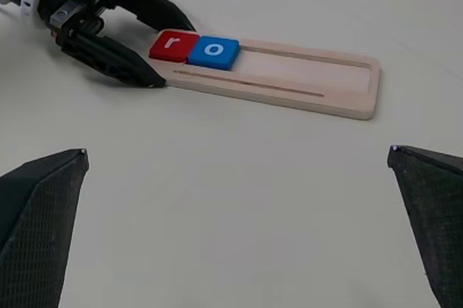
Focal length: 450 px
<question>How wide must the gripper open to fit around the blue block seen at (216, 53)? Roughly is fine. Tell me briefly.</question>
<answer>34 mm, roughly.</answer>
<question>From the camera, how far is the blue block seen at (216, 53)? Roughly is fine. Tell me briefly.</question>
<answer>I'd say 329 mm.</answer>
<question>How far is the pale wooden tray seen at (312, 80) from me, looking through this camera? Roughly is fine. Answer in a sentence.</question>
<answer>The pale wooden tray seen at (312, 80) sits about 310 mm away.</answer>
